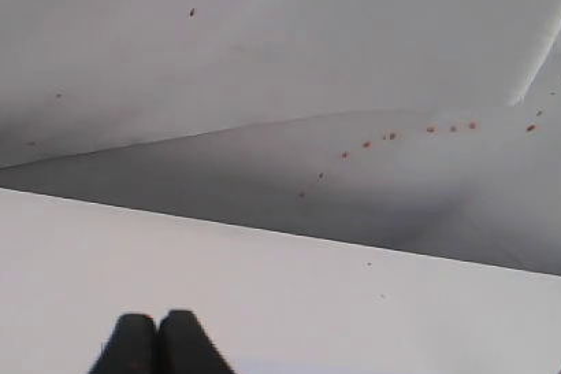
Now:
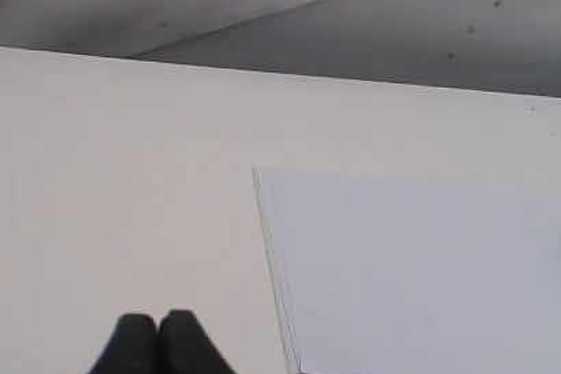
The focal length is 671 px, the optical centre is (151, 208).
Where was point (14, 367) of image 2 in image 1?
out of view
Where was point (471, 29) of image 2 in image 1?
[321, 174]
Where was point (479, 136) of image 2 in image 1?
[317, 302]
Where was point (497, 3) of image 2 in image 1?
[345, 154]
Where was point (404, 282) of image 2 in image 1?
out of view
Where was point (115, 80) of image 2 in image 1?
out of view
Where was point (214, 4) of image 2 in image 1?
[83, 130]
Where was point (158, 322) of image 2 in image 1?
on the gripper
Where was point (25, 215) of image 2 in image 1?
out of view
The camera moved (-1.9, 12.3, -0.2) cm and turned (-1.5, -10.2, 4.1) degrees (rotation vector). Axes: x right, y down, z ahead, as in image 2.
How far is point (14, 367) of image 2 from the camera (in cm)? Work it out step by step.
Match in image 1: out of view, so can't triangulate
Estimated depth ≈ 34.8 cm
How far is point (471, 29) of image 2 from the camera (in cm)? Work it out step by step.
Match in image 1: (321, 174)
Lens distortion: small
Without the rotation = (321, 174) rotated by (1.5, 10.2, -4.1) degrees = (452, 136)
Disparity in y = 136 - 29 = 107 px
Pixels from centre = 136 - 208 = -72 px
Depth = (focal length * move down - pixels from centre * move ahead) / disparity = (671 * 12.3 - (-72) * (-0.2)) / 107 = (8253.3 - 14.4) / 107 = 8238.9 / 107 = 77.0 cm
